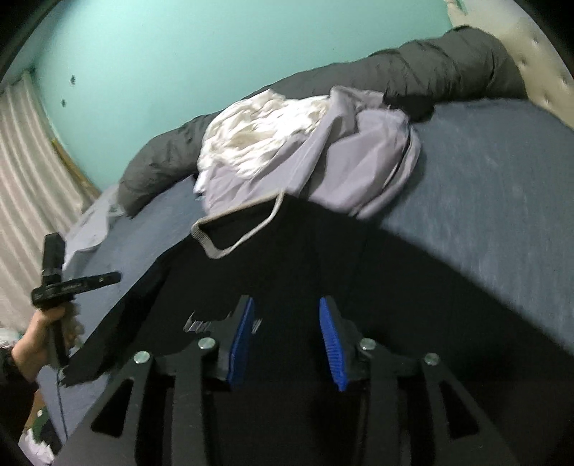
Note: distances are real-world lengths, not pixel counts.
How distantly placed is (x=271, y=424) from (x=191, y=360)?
0.374ft

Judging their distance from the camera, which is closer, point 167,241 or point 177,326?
point 177,326

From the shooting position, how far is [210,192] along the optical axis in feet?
1.399

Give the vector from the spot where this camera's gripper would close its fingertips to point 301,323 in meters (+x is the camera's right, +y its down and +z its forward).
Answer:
(0.011, 0.030, 0.051)

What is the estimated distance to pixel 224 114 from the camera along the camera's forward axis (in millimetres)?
469

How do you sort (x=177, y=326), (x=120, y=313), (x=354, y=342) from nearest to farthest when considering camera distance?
1. (x=354, y=342)
2. (x=177, y=326)
3. (x=120, y=313)

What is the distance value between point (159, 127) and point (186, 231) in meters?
0.994

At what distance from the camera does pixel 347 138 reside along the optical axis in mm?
292

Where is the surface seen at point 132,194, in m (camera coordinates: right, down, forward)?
(-0.701, -0.231, 0.803)

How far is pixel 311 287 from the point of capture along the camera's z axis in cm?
19.9

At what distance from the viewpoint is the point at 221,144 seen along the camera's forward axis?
1.525ft

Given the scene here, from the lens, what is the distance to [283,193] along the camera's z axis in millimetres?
282

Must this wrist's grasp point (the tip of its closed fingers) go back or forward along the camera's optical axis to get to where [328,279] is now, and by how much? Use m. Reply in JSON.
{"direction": "forward", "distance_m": 0.069}

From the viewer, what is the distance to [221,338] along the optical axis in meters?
0.078

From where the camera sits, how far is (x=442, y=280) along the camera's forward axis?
0.515ft

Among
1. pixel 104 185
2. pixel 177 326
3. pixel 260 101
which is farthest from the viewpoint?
pixel 104 185

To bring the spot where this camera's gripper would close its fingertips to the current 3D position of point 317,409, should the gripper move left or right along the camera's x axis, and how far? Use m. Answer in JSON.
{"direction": "right", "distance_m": 0.021}

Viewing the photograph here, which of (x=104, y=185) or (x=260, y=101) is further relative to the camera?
(x=104, y=185)

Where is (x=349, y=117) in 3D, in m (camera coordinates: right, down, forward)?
(0.104, -0.215, 0.313)

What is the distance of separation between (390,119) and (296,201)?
223mm

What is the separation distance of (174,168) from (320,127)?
0.678 metres

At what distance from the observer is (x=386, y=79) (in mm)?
448

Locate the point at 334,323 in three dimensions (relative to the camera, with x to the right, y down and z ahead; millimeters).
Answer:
(21, 34, 91)

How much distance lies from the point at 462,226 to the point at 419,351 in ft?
0.544

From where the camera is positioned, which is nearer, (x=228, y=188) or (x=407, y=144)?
(x=407, y=144)

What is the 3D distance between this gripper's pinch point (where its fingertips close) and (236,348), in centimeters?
5.9

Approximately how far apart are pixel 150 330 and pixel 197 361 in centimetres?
29.3
